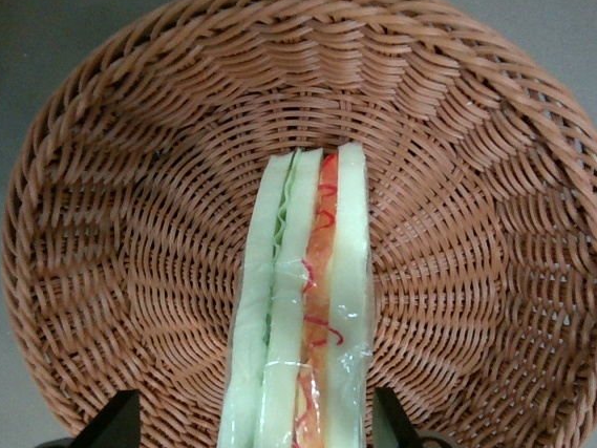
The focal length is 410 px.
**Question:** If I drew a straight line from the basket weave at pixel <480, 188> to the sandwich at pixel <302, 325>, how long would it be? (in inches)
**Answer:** Measured in 3D, the distance from the basket weave at pixel <480, 188> to the sandwich at pixel <302, 325> is 4.6 in.

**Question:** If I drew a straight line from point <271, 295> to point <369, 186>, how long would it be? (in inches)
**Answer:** Measured in 3D, the distance from point <271, 295> to point <369, 186> is 3.2 in.

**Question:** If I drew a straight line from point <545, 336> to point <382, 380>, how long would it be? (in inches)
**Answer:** Measured in 3D, the distance from point <545, 336> to point <382, 380> is 3.6 in.

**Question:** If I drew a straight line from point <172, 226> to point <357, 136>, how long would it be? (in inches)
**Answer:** Measured in 3D, the distance from point <172, 226> to point <357, 136> is 4.4 in.

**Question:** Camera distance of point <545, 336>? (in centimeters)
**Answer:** Relative to the camera, point <545, 336> sits at a depth of 19.4 cm.

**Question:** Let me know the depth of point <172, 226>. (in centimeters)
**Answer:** Point <172, 226> sits 22.8 cm from the camera.

